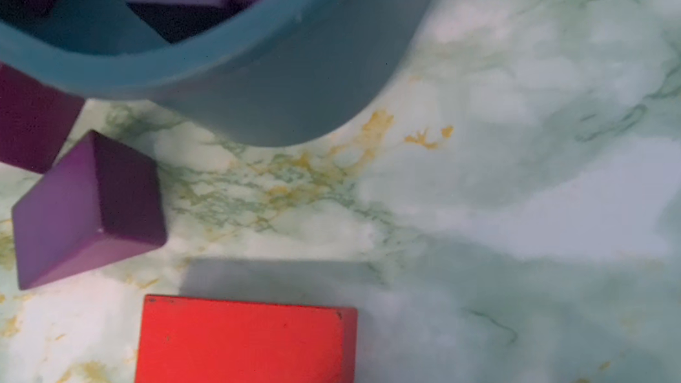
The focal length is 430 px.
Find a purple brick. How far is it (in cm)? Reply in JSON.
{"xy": [88, 219], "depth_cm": 12.4}
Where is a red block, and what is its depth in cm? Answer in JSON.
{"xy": [230, 359], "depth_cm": 11.7}
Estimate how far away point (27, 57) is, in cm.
7.6
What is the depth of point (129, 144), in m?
0.15
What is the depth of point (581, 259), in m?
0.12
